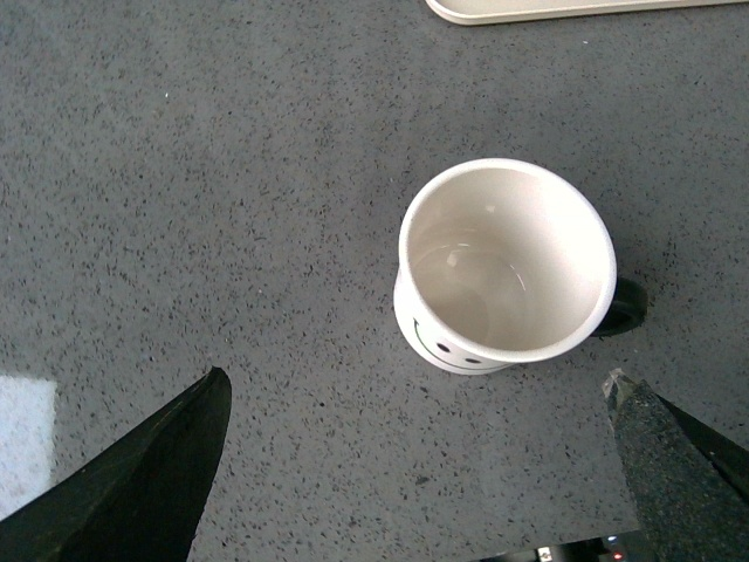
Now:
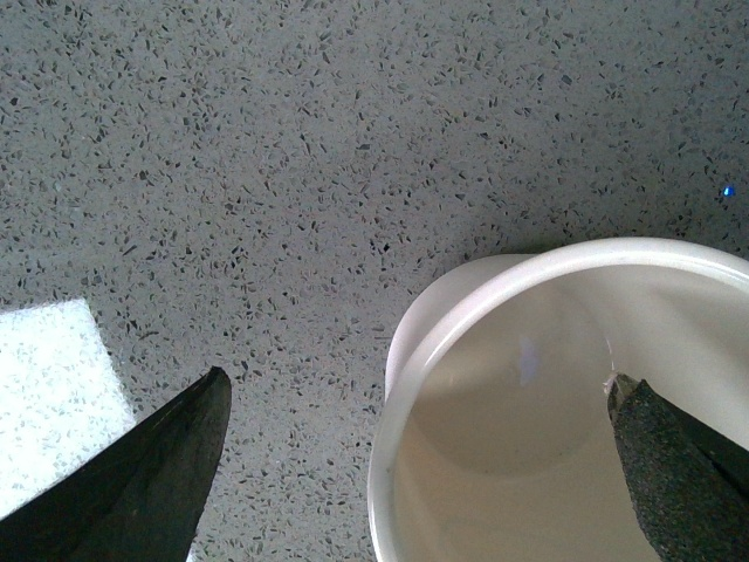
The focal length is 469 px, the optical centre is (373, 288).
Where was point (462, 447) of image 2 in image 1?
hidden
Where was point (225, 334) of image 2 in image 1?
[306, 245]
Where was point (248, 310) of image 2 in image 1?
[323, 236]
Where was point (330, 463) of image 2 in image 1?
[348, 333]
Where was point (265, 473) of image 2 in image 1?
[306, 332]
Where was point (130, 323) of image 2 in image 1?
[253, 228]
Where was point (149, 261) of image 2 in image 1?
[275, 198]
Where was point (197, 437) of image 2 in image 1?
on the gripper
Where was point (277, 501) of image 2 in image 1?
[309, 351]
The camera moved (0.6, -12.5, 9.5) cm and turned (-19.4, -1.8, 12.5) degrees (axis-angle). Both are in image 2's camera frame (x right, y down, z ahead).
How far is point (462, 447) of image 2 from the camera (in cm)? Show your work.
Match in image 1: hidden, so can't triangulate
Estimated depth ≈ 16.3 cm
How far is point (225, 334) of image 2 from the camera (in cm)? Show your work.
Match in image 1: (306, 245)
Lens distortion: small
Corrected for the turn = (306, 245) rotated by (19.4, 1.8, -12.5) degrees = (289, 91)
Shift in y = 91 - 334 = -243 px
Pixels from centre = 91 - 288 = -197 px
Depth = (focal length · move down - pixels from centre · move ahead) / shift = (469 · (-12.5) - (-197) · 9.5) / (-243) = (-5862.5 - (-1871.5)) / (-243) = -3991 / (-243) = 16.4 cm
